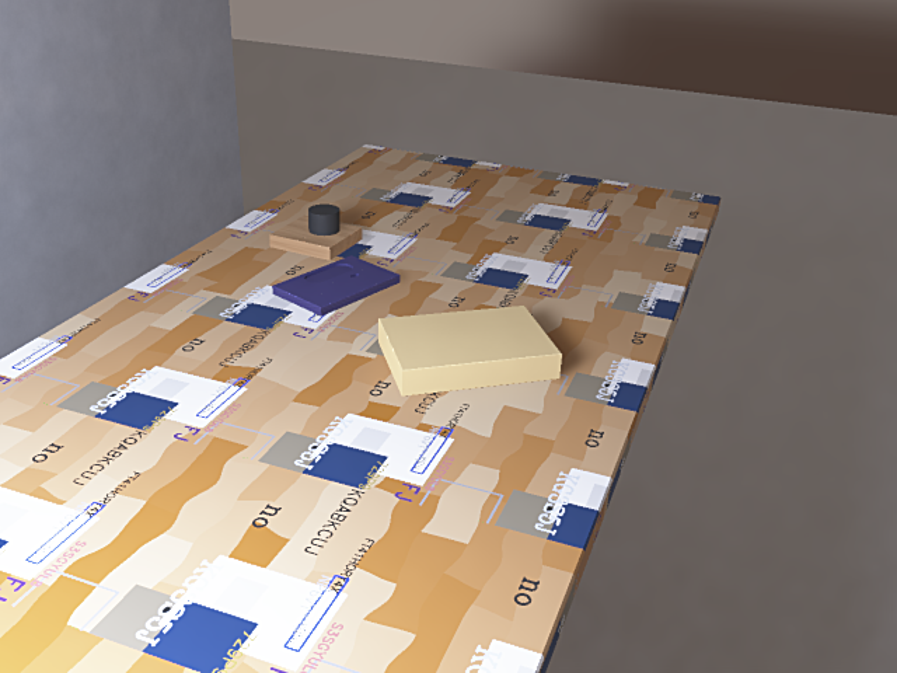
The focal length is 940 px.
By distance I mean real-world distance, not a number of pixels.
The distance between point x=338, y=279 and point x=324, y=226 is 13.1 cm.
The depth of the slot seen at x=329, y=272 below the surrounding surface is 0.3 cm.
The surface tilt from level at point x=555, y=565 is 0 deg.
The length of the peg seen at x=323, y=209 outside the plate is 3.0 cm.
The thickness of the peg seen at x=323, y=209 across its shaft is 4.2 cm.
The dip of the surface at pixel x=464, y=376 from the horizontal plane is 90 deg.
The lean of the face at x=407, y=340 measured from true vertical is 90 deg.
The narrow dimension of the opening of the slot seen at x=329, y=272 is 2.8 cm.
